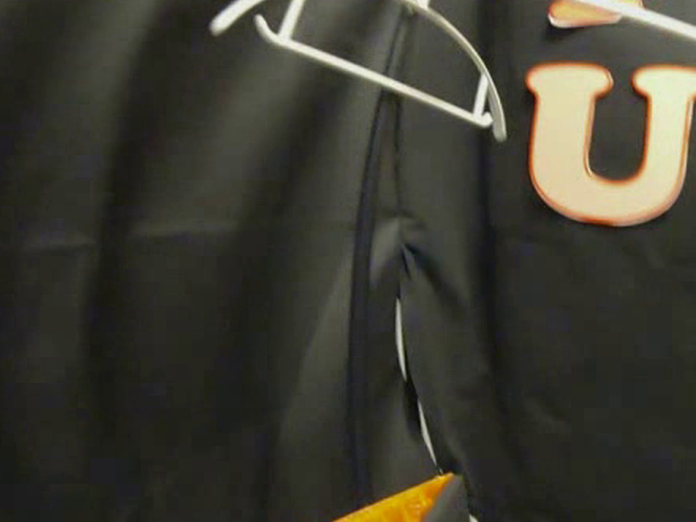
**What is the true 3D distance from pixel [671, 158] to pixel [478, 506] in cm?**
approximately 91.6 cm

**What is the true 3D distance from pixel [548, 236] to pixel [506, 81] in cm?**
approximately 34.1 cm

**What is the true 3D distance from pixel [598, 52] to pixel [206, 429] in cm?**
approximately 91.7 cm

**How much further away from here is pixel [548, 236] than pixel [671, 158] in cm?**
approximately 16.4 cm

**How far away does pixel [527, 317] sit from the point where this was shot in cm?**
approximately 85.9 cm

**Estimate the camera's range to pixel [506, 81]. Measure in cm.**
approximately 85.4 cm

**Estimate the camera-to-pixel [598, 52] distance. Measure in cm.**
approximately 73.3 cm

